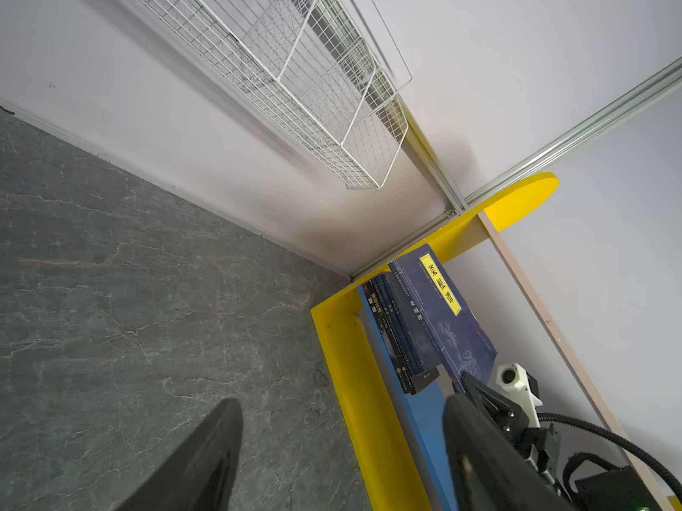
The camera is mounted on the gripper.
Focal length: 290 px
Relative to the blue book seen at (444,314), is steering to the left a move away from or toward it?
=> Away from.
With pixel x increasing to the right, is the image centre's x minus the blue book's x-coordinate positive or negative?
=> Negative.
